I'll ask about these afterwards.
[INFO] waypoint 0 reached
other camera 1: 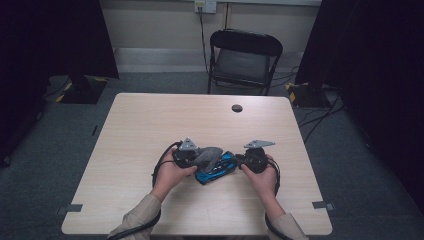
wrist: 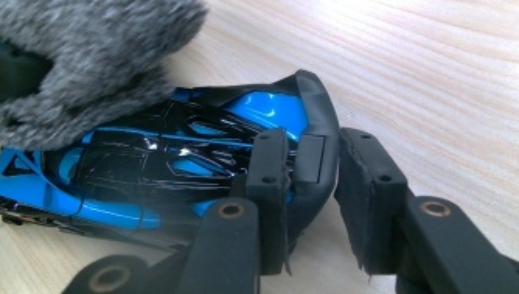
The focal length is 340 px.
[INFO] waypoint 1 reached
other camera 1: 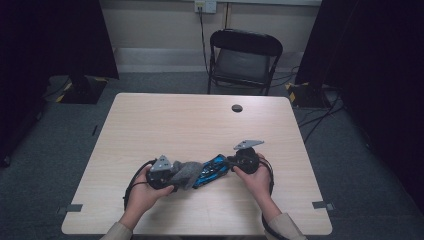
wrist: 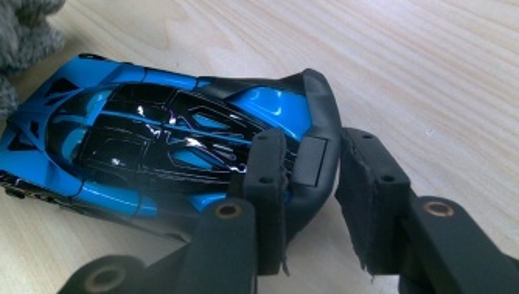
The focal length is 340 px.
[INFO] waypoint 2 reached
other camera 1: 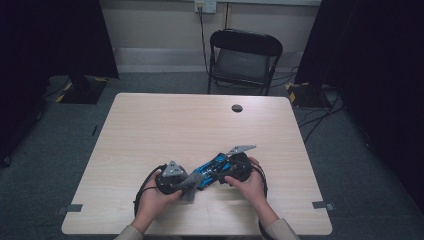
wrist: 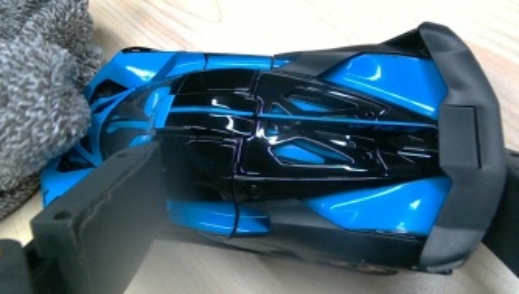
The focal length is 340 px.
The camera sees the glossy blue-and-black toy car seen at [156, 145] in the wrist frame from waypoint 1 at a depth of ten centimetres.
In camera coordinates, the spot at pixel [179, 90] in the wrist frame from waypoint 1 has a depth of twelve centimetres.
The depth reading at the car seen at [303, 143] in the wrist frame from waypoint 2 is nine centimetres.
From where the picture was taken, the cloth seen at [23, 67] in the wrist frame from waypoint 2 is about eleven centimetres away.
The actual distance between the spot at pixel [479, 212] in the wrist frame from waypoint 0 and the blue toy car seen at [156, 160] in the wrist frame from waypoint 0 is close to eleven centimetres.
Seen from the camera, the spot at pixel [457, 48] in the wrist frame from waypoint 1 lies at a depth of fifteen centimetres.
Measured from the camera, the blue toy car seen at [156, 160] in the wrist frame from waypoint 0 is ten centimetres away.
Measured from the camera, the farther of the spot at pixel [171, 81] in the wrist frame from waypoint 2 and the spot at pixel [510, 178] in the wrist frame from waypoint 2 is the spot at pixel [171, 81] in the wrist frame from waypoint 2.
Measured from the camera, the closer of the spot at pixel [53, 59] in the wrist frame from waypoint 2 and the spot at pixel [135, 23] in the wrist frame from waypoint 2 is the spot at pixel [53, 59] in the wrist frame from waypoint 2.
